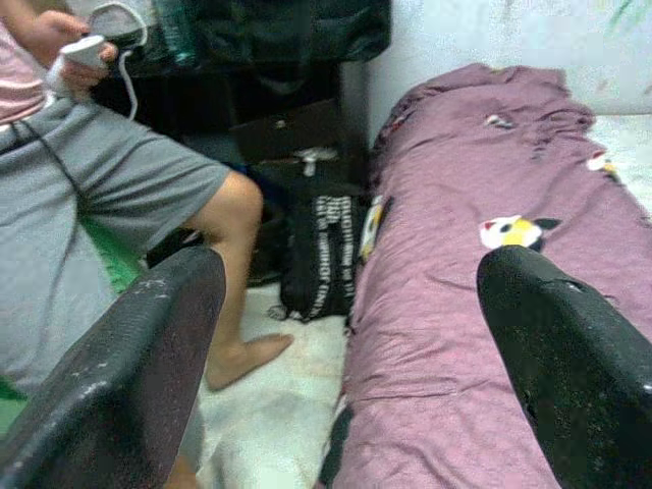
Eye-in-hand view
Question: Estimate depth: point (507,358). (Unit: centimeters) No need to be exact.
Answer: 9 cm

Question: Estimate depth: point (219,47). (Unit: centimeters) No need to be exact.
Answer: 93 cm

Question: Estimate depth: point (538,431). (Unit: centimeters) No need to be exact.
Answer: 8 cm

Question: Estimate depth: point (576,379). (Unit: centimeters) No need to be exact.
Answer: 6 cm

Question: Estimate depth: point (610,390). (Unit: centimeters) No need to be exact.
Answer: 6 cm

